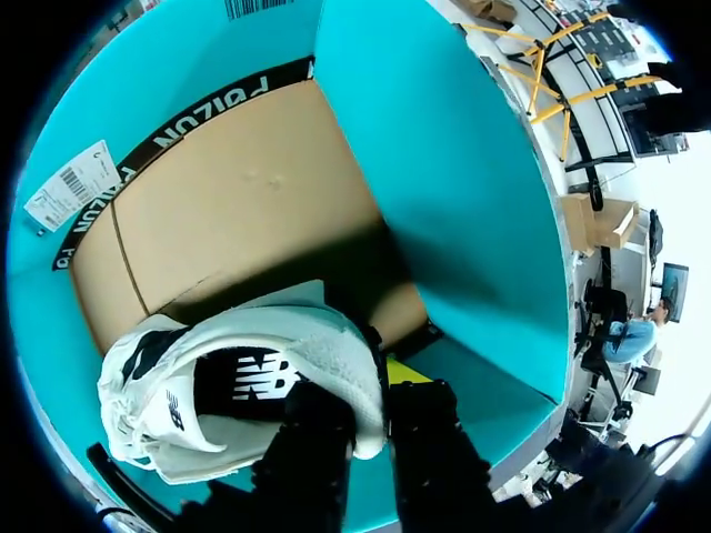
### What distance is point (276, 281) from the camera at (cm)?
18.1 cm.

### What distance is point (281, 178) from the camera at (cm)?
17.1 cm.

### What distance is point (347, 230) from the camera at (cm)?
19.0 cm.

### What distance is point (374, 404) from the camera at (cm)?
7.4 cm.

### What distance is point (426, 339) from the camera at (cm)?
20.0 cm.

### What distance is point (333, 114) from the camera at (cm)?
17.2 cm.

